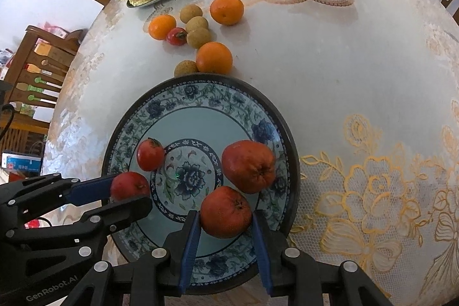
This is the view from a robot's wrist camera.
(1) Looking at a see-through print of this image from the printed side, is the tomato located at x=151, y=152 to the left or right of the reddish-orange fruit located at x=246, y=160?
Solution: Left
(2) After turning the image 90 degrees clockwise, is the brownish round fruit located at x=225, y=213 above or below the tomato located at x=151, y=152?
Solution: Below
